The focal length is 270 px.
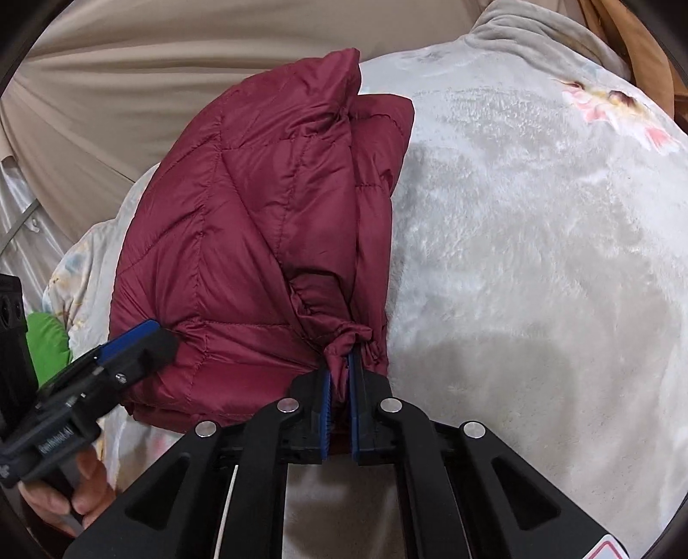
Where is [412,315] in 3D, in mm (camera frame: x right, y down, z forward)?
(35, 12, 133)

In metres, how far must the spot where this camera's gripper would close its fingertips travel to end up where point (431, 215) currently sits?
0.108

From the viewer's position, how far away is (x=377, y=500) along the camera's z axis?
0.092m

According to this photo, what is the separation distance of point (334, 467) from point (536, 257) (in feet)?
0.493

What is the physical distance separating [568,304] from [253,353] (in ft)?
0.522

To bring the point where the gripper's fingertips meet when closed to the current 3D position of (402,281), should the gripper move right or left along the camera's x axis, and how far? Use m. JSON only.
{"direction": "right", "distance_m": 0.031}

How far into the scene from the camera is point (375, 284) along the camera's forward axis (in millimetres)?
117

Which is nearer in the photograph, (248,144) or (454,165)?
(248,144)

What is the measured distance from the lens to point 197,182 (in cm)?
12.8

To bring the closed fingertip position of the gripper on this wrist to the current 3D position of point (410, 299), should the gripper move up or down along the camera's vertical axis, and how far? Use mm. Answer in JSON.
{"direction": "up", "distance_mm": 33}

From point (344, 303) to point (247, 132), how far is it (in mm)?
112

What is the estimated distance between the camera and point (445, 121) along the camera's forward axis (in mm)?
220

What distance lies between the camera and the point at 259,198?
0.120 meters

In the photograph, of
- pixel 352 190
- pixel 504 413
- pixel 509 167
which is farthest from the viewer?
pixel 509 167

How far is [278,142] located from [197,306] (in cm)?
9.5

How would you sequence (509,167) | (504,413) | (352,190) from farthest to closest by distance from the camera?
(509,167)
(352,190)
(504,413)

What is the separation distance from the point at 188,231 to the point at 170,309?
4.5 cm

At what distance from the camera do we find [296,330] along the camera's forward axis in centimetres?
11.9

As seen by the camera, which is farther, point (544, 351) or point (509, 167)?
point (509, 167)

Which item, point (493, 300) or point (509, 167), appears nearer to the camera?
point (493, 300)

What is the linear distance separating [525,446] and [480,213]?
5.28 inches

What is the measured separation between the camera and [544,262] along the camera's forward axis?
0.372 ft

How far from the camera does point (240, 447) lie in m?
0.065

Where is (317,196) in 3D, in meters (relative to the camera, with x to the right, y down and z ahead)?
(-0.012, -0.044, 0.115)

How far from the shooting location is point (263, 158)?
119mm

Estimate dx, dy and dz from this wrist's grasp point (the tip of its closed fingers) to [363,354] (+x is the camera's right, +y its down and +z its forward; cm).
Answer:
(0.7, -1.0, -1.7)

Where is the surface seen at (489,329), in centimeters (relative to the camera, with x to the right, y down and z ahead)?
(6.8, 1.7, 11.1)
